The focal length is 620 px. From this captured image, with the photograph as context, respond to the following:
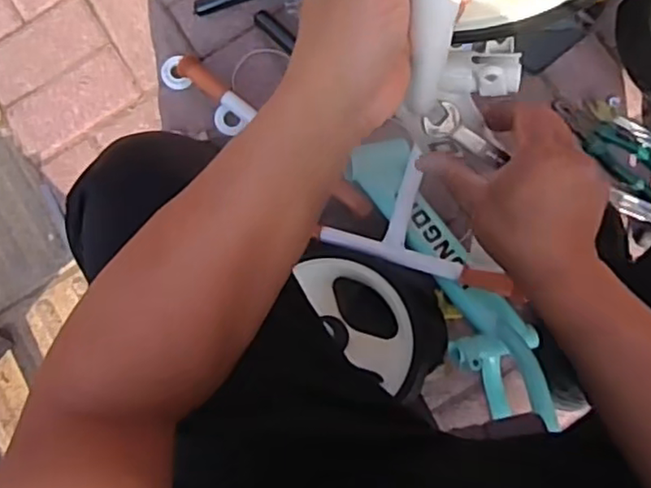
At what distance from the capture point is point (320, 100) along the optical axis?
31.7 cm

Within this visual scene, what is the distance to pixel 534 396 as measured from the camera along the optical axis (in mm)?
788

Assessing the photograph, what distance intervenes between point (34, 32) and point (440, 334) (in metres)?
0.732

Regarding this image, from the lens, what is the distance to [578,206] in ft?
1.499

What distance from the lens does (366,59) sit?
31.3 centimetres

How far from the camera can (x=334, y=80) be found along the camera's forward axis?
1.028ft

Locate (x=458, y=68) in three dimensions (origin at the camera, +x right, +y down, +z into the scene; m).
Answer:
(0.097, -0.134, 0.480)

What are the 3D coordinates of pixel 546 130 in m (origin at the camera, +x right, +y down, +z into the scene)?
(0.150, -0.081, 0.458)

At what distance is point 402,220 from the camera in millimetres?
852

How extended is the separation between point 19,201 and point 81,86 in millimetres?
196

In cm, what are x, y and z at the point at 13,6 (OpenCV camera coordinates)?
(-47.6, -36.4, 85.5)

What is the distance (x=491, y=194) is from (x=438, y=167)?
0.169ft

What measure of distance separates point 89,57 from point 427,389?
684mm

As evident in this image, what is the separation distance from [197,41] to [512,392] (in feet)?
2.163

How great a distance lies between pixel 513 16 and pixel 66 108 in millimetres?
695

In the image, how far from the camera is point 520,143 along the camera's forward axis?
1.507 feet

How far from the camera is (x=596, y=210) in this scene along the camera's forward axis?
1.559 feet

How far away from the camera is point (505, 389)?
903 mm
